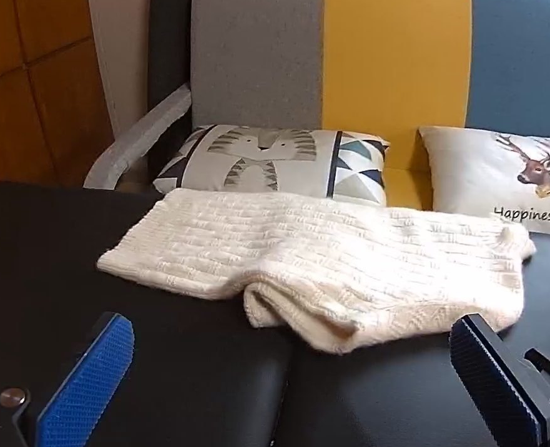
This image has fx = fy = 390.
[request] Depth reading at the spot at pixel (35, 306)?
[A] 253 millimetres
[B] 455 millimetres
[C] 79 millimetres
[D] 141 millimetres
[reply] B
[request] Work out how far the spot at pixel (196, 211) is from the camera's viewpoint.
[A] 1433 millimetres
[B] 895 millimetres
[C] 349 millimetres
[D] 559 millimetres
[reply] D
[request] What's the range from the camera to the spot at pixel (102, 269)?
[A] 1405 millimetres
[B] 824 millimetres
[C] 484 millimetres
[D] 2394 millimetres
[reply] C
